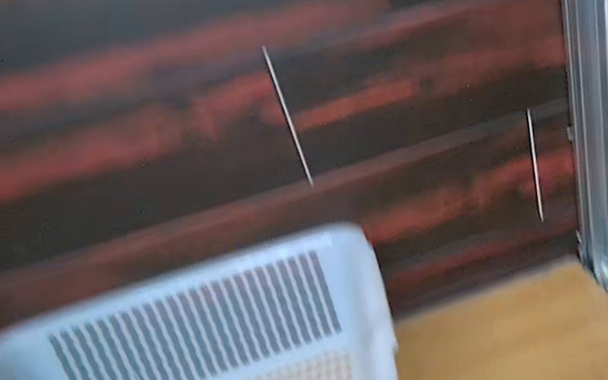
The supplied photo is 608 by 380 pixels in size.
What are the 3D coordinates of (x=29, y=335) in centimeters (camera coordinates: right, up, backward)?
(-23.2, -12.6, -52.7)

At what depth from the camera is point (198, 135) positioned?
48.0 cm

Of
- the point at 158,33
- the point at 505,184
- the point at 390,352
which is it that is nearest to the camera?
the point at 390,352

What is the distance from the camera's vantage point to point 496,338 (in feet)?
1.381

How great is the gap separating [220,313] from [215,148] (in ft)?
0.483

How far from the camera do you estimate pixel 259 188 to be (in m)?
0.495

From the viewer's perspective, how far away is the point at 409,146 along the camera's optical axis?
47.5 cm

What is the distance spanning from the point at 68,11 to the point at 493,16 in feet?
1.082

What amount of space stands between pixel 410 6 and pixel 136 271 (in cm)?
33.5

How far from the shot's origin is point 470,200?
490 mm

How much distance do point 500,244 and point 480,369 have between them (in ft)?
0.497

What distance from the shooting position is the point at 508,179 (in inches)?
18.88

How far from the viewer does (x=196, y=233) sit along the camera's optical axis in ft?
1.678

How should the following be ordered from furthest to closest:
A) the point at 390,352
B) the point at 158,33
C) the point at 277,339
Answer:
1. the point at 277,339
2. the point at 158,33
3. the point at 390,352

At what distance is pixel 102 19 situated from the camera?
452 mm

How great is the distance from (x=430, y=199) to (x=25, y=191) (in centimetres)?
34.3

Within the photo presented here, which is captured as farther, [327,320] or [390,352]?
[327,320]

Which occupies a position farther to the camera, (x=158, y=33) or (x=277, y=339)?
(x=277, y=339)

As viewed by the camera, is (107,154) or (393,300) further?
(393,300)

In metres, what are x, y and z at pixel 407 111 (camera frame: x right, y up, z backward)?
(0.098, 0.068, -0.465)

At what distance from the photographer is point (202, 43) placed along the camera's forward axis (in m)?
0.454

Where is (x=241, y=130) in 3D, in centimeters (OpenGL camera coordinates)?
(-4.7, 4.6, -47.7)

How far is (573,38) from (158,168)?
0.380 m
